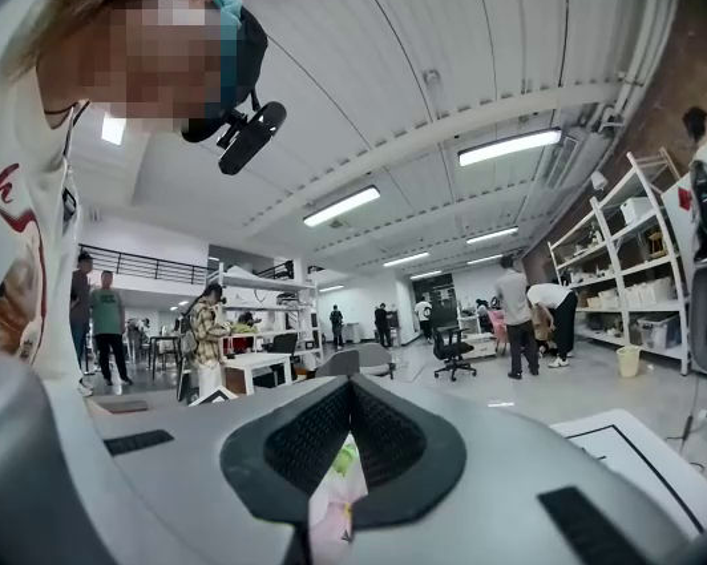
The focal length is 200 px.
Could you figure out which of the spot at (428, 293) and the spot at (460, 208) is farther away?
Looks like the spot at (428, 293).
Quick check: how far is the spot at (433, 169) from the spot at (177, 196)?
About 3.70m.
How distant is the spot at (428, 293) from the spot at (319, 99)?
Around 4.79m, point to point.
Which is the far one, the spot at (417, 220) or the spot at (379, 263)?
The farther one is the spot at (379, 263).
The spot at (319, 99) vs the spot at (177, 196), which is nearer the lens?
The closer one is the spot at (319, 99).
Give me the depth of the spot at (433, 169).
Roughly 2.49m from the viewpoint.
